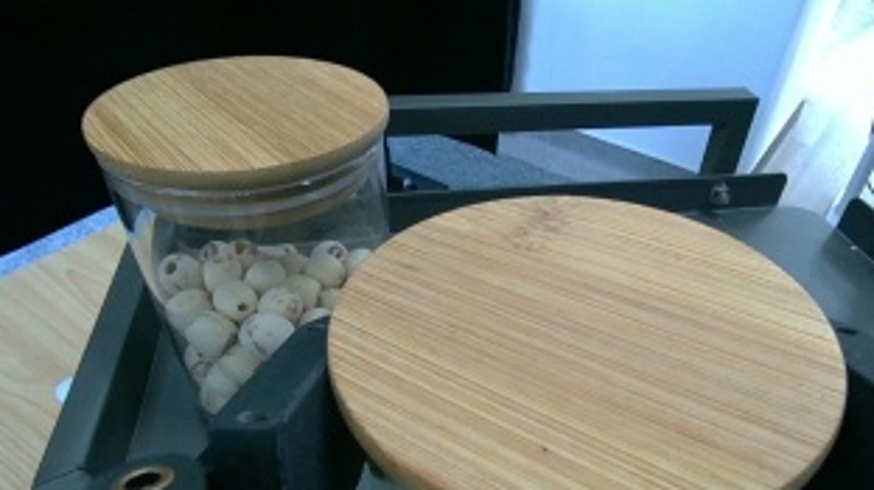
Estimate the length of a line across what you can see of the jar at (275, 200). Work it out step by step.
Actual span ~ 6.2 cm
Endpoints: (139, 261), (382, 153)
Span in the image = sqrt((382 - 139)**2 + (261 - 153)**2) = 266 px
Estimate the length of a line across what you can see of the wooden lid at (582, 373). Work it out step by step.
Actual span ~ 5.3 cm
Endpoints: (335, 324), (835, 424)
Span in the image = sqrt((835 - 335)**2 + (424 - 324)**2) = 510 px
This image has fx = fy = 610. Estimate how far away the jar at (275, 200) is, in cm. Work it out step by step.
Depth = focal length * actual span / span in the image = 610 * 6.2 / 266 = 14.2 cm
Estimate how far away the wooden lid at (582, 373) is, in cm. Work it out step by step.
Depth = focal length * actual span / span in the image = 610 * 5.3 / 510 = 6.3 cm
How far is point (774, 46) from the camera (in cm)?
140.9
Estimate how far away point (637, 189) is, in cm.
27.3
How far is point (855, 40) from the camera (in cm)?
290.0
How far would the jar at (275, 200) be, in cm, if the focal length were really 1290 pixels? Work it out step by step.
Depth = focal length * actual span / span in the image = 1290 * 6.2 / 266 = 30.1 cm
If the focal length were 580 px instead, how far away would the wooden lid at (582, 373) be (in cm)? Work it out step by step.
Depth = focal length * actual span / span in the image = 580 * 5.3 / 510 = 6.0 cm
